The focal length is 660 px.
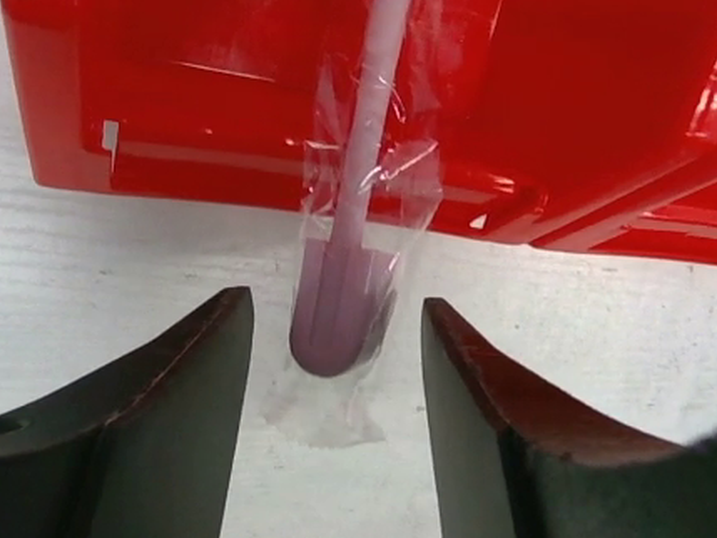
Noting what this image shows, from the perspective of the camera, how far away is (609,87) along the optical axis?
0.440ft

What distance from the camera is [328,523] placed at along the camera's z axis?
24.0cm

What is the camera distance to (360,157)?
130 mm

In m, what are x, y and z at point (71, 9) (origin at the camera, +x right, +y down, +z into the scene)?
(-0.037, -0.033, 0.082)

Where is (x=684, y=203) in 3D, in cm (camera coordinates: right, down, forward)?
(8.6, -1.7, 17.1)

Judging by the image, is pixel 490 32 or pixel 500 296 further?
pixel 500 296

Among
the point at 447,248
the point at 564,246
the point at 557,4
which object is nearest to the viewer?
the point at 557,4

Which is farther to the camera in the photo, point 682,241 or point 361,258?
point 682,241

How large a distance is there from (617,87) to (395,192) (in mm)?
50

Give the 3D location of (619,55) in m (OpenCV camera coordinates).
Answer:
(0.053, -0.044, 0.132)

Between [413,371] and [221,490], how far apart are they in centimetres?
10.7

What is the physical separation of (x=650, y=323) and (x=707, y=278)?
0.090 ft

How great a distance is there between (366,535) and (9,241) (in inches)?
6.41

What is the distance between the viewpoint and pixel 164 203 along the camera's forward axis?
0.174m

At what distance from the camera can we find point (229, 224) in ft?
0.597

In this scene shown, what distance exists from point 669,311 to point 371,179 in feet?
0.552

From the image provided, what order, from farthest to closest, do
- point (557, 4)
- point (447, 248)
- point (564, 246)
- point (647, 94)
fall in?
point (447, 248) > point (564, 246) > point (557, 4) > point (647, 94)

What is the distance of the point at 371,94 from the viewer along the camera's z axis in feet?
0.425

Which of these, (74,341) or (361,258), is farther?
(74,341)

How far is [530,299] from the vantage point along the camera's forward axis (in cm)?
22.6

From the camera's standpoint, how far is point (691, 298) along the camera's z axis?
0.249 metres

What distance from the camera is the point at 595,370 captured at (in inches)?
9.82

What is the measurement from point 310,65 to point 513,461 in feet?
0.418
